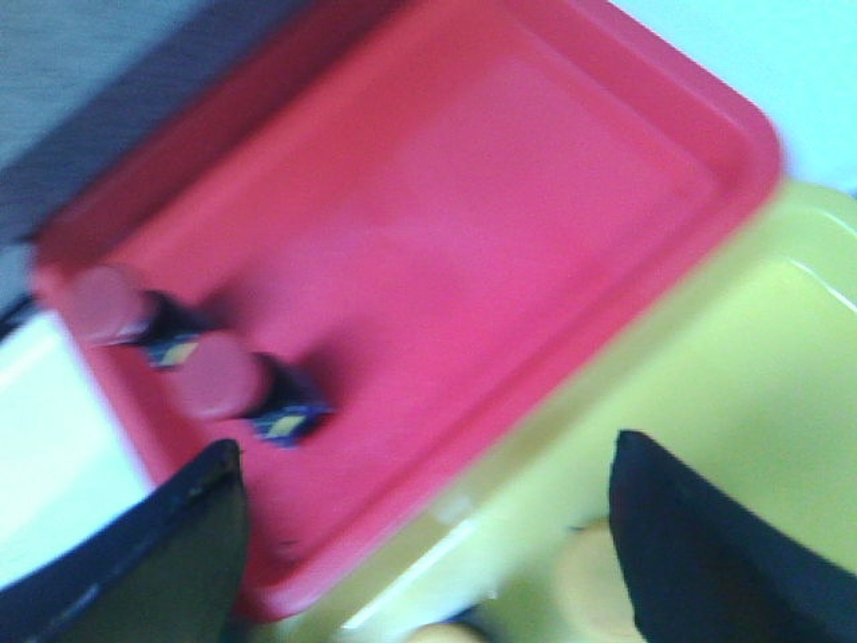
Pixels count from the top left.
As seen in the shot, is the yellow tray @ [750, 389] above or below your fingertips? above
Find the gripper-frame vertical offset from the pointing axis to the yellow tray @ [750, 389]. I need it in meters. down by 0.064 metres
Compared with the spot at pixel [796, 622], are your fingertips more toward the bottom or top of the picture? top
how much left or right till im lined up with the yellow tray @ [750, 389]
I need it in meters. right by 0.137 metres
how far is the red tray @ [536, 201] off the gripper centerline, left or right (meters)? right by 0.053 metres
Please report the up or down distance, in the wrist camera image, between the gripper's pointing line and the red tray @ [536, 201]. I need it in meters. up by 0.002 metres
